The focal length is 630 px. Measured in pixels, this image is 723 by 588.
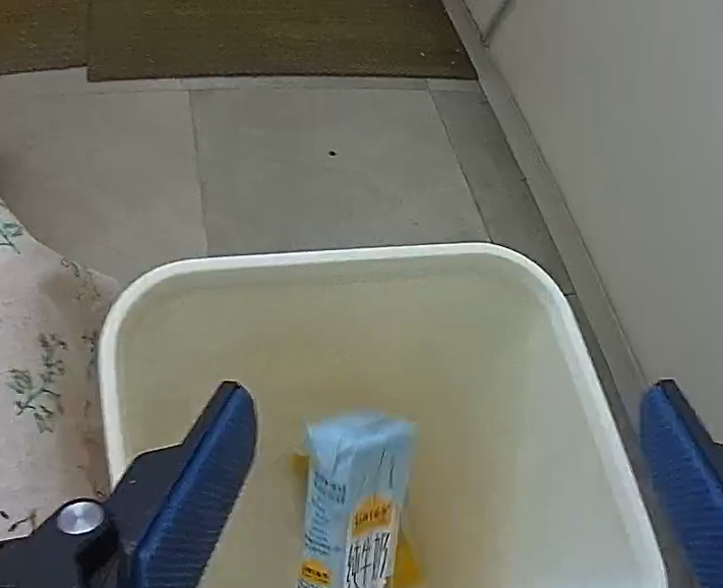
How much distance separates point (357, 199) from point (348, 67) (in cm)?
19.4

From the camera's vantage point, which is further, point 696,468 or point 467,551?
point 467,551

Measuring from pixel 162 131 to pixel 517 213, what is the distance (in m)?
0.407

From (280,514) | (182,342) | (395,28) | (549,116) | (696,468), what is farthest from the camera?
(395,28)

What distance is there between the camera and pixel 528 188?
2.389 ft

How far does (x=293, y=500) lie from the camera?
383mm

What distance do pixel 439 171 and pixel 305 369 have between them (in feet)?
1.393

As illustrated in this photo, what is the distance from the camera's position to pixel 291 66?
70.5cm

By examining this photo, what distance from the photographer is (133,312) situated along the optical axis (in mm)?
253

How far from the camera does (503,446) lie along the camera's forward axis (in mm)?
366

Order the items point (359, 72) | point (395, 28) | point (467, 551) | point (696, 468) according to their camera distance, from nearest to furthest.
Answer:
point (696, 468) → point (467, 551) → point (359, 72) → point (395, 28)

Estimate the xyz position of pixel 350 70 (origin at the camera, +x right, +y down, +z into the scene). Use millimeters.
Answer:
(-18, -269, 730)

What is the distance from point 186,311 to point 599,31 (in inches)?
17.84

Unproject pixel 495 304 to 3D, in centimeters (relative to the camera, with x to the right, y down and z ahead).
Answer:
(7.2, 0.6, 33.4)

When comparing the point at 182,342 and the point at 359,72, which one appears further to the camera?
the point at 359,72

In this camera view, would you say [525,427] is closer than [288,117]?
Yes

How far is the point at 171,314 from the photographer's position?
0.271 m

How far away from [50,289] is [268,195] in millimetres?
373

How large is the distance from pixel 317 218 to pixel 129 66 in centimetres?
28.1

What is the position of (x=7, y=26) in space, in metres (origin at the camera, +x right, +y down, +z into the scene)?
(-0.434, -0.298, 0.612)

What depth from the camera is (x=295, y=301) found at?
29.6 centimetres

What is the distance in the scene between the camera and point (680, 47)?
1.401 feet

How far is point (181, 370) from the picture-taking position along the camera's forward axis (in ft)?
0.969
